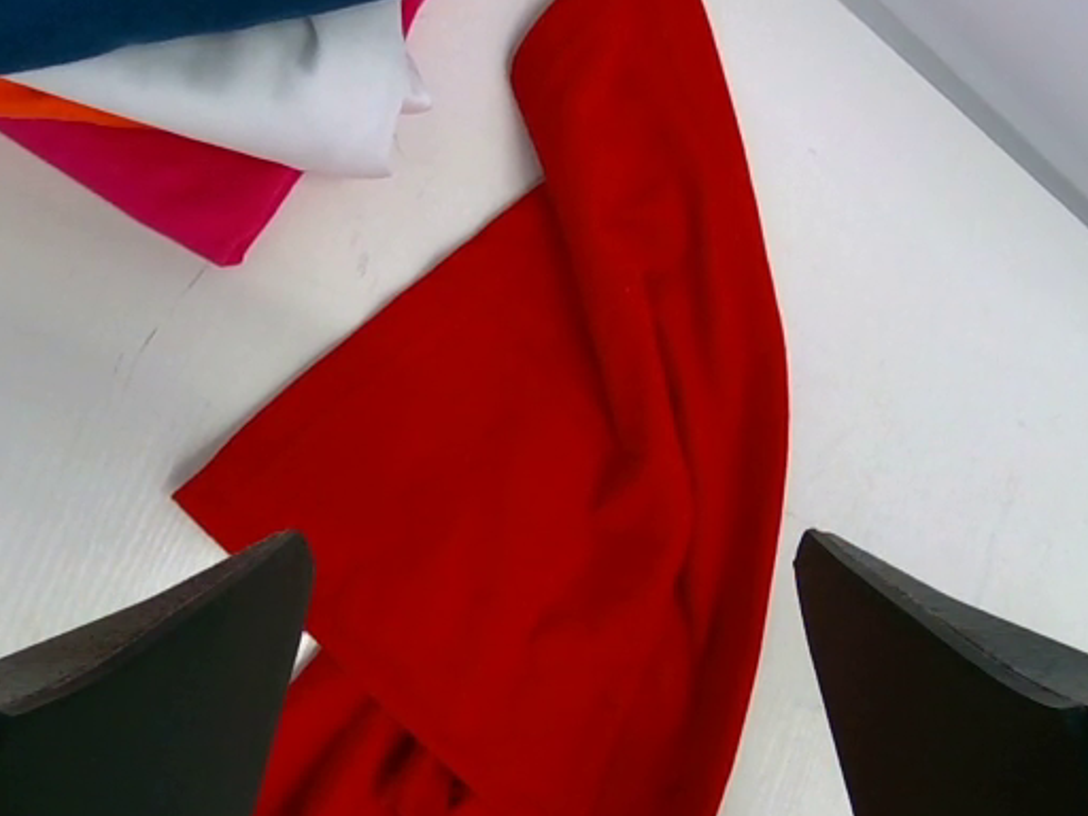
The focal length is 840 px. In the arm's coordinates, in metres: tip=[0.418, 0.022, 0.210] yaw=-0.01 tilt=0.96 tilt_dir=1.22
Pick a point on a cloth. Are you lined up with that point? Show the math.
Cloth: pixel (528, 470)
Going straight down, the gripper lands at: (345, 494)
Error right in the picture ≈ 0.077 m
Error up in the picture ≈ 0.008 m
Picture right, in the arm's axes = (cos(yaw), sin(yaw)) = (cos(-0.01), sin(-0.01)) = (1.000, -0.010)
Picture up, in the arm's axes = (-sin(yaw), cos(yaw)) = (0.010, 1.000)
Move = error right × picture right + error up × picture up = 0.077 × (1.000, -0.010) + 0.008 × (0.010, 1.000) = (0.077, 0.007) m
Goal = tip + move = (0.418, 0.022) + (0.077, 0.007) = (0.495, 0.029) m
Distance to move = √(0.077² + 0.007²) = 0.077 m
Lined up (within 0.02 m)? 0.077 ≥ 0.02, so no
